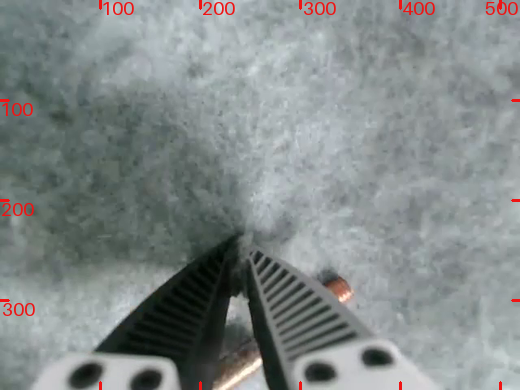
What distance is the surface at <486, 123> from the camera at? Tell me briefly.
I'd estimate 11.9 centimeters.
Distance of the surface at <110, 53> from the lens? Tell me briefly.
Roughly 10.2 centimeters.
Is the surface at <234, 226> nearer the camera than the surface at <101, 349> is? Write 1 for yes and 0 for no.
0
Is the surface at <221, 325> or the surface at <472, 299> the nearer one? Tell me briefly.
the surface at <221, 325>
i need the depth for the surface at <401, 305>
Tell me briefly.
Close to 12.6 centimeters.
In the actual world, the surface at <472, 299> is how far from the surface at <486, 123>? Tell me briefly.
About 6.1 centimeters, straight-line.
